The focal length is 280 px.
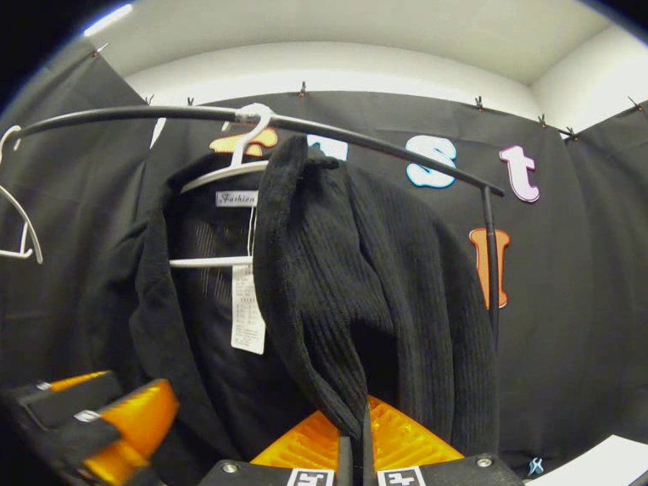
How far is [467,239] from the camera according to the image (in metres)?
0.814

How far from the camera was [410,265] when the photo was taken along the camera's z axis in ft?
0.544

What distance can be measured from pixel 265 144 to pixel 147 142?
1.843 ft

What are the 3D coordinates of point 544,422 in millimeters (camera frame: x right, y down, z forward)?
(867, 793, 555)

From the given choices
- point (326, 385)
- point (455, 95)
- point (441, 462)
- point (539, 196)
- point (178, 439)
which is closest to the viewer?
point (441, 462)

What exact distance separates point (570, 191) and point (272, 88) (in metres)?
1.500

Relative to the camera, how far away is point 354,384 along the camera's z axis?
10.8 cm

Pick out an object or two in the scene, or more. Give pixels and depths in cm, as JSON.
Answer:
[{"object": "rail", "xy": [163, 113], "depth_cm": 23.2}]

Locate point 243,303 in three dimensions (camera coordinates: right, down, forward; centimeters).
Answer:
(-7.6, 6.2, 23.9)

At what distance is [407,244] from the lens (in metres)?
0.172

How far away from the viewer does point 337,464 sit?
6.2 centimetres

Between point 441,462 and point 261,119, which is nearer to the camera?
point 441,462

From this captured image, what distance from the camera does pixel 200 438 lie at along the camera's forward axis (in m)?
0.190

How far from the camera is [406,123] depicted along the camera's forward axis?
3.202ft

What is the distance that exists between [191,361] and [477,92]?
5.585 feet

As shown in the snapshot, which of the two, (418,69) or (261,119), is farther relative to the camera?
(418,69)

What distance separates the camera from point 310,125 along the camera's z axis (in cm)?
29.9

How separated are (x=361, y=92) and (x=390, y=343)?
125.0cm
